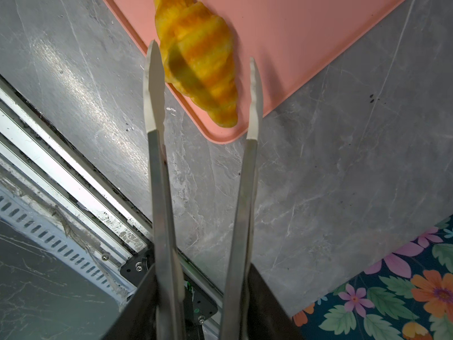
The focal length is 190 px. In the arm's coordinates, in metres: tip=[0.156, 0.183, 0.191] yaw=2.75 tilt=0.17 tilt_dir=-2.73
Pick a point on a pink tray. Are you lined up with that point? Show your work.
Pink tray: at (293, 34)
Spot straight below the gripper: (183, 156)
Gap right in the picture ≈ 0.135 m
Gap up in the picture ≈ 0.139 m
Picture right, in the arm's axes = (cos(yaw), sin(yaw)) = (cos(2.75), sin(2.75)) = (-0.924, 0.382)
Picture up, in the arm's axes = (-sin(yaw), cos(yaw)) = (-0.382, -0.924)
Move = gap right · picture right + gap up · picture up = 0.135 · (-0.924, 0.382) + 0.139 · (-0.382, -0.924) = (-0.178, -0.077) m
Target = tip + move = (0.156, 0.183) + (-0.178, -0.077) = (-0.022, 0.106) m
Distance to move = √((-0.178)² + (-0.077)²) = 0.194 m
Lined up (within 0.02 m)? 0.194 ≥ 0.02, so no
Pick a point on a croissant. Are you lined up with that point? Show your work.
Croissant: at (193, 33)
Spot straight below the gripper: (183, 156)
Gap right in the picture ≈ 0.010 m
Gap up in the picture ≈ 0.127 m
Picture right, in the arm's axes = (cos(yaw), sin(yaw)) = (cos(2.75), sin(2.75)) = (-0.924, 0.382)
Picture up, in the arm's axes = (-sin(yaw), cos(yaw)) = (-0.382, -0.924)
Move = gap right · picture right + gap up · picture up = 0.010 · (-0.924, 0.382) + 0.127 · (-0.382, -0.924) = (-0.058, -0.114) m
Target = tip + move = (0.156, 0.183) + (-0.058, -0.114) = (0.098, 0.069) m
Distance to move = √((-0.058)² + (-0.114)²) = 0.128 m
Lined up (within 0.02 m)? 0.128 ≥ 0.02, so no
